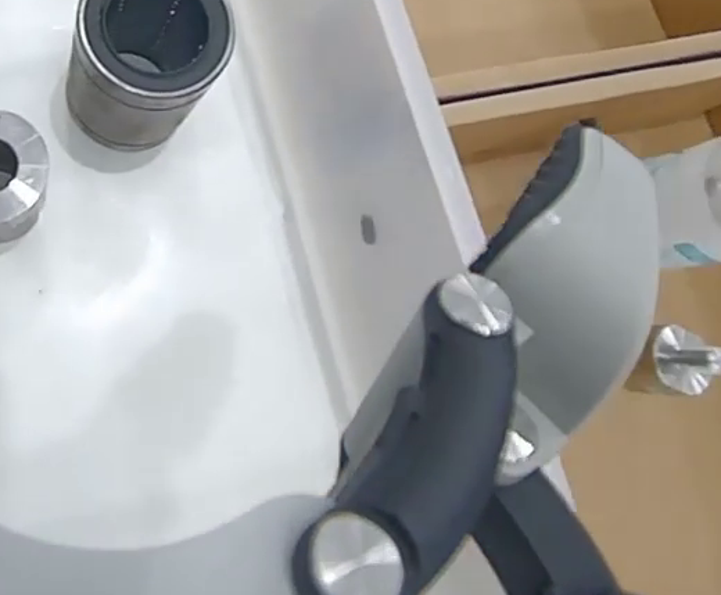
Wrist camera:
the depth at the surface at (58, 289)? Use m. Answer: 0.238 m.
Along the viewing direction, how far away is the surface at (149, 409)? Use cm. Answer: 25.2 cm.
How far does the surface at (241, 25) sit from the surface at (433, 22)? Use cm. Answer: 9.4 cm.
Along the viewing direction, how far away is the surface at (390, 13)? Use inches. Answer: 7.6 in.
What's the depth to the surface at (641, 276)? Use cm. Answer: 10.0 cm.
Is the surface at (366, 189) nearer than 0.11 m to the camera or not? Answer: No.
